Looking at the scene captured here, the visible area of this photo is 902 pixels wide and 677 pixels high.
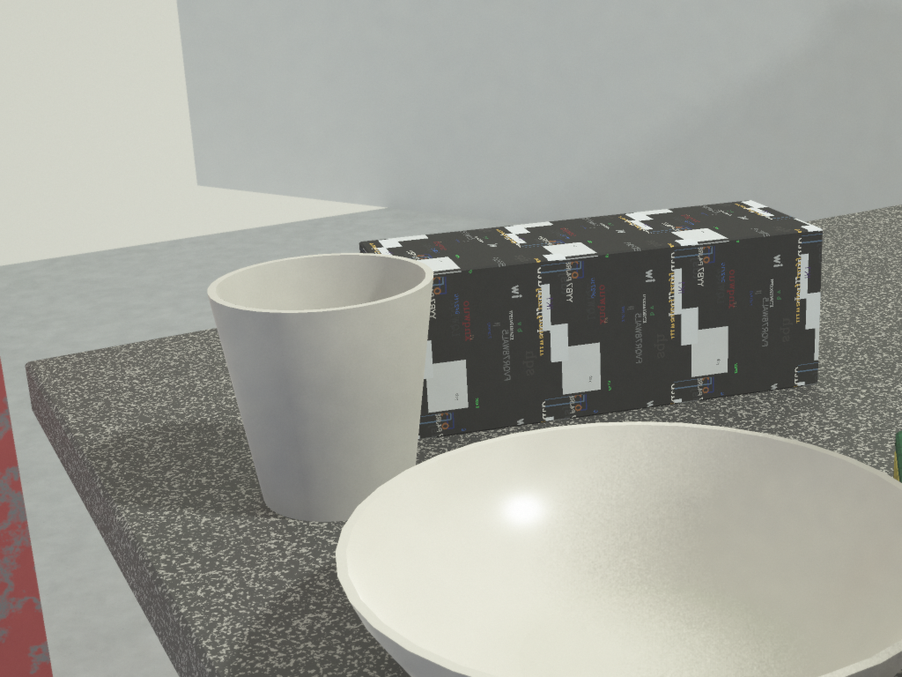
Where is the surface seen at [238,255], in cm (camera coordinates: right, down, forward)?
(-74.4, -29.1, 457.2)

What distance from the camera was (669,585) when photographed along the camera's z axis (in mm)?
420

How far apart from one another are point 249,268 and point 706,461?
7.66 inches

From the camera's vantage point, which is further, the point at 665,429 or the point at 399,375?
the point at 399,375

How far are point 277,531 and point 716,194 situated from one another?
3.947 meters

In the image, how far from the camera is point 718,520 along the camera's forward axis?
1.414 feet

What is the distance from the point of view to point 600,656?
38.3 cm

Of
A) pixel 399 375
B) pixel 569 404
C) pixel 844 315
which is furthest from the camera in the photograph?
pixel 844 315

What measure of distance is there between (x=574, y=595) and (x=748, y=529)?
0.061 metres

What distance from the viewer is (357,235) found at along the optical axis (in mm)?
4764

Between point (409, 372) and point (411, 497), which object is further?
point (409, 372)

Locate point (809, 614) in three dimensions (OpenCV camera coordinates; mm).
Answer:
(107, 82, 390)

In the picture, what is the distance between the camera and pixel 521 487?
440 millimetres

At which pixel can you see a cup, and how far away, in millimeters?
[326,374], 462 millimeters

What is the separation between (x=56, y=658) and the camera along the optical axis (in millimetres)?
2039

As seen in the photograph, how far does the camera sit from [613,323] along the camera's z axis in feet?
1.865

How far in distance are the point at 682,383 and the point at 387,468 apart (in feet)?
0.532

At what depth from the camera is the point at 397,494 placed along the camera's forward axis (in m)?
0.411
